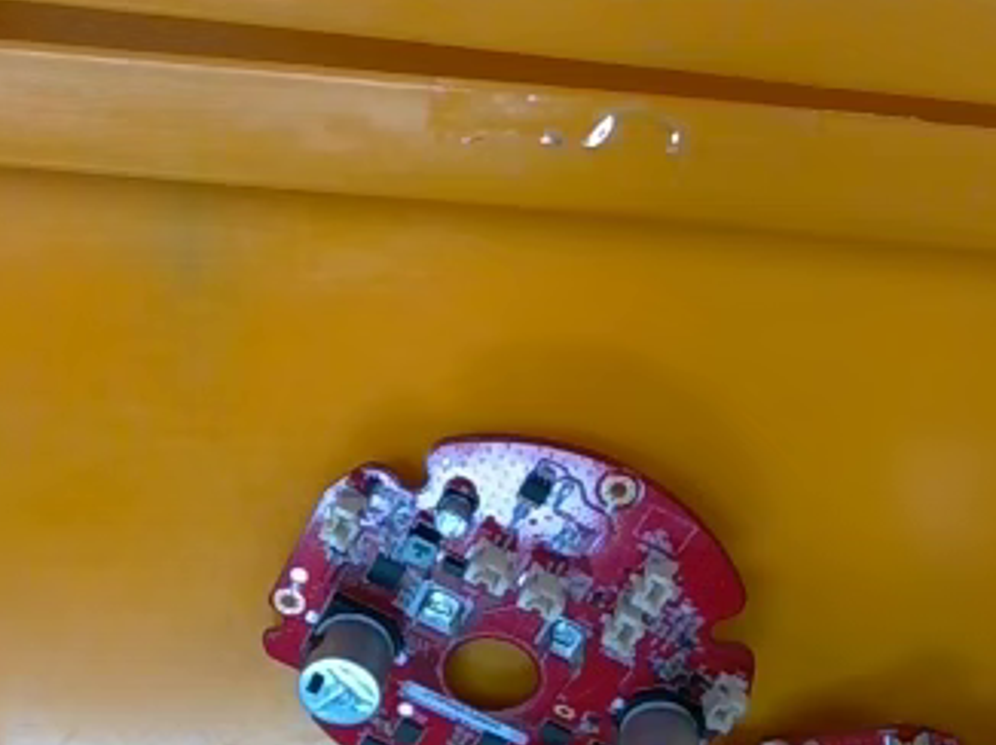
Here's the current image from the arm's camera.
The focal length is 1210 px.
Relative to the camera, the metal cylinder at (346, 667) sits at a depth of 22 centimeters.
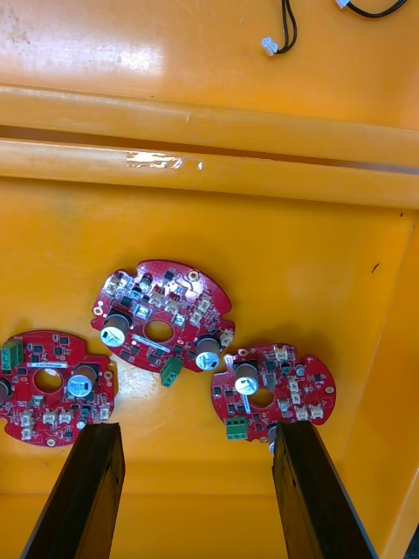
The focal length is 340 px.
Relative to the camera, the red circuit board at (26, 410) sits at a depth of 25 centimeters.
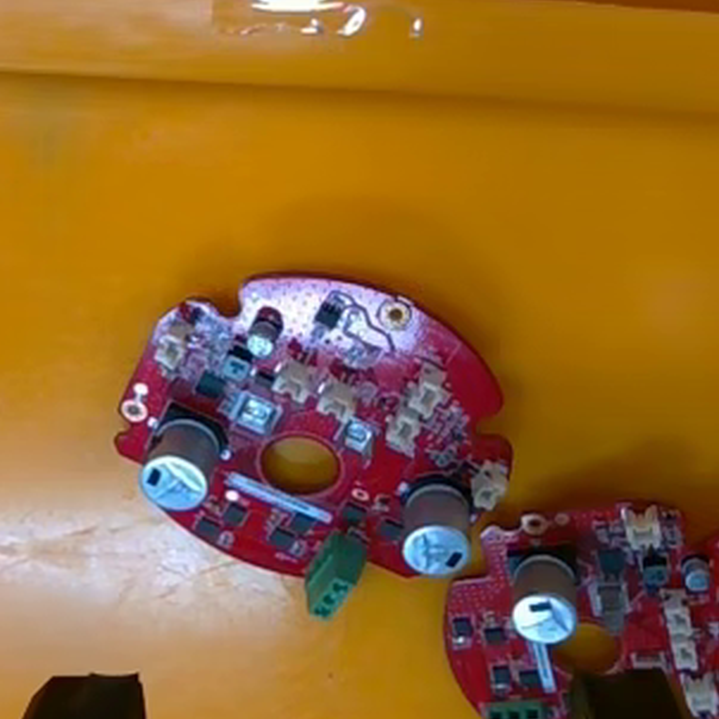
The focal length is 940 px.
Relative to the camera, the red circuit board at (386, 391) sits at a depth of 22 centimeters.
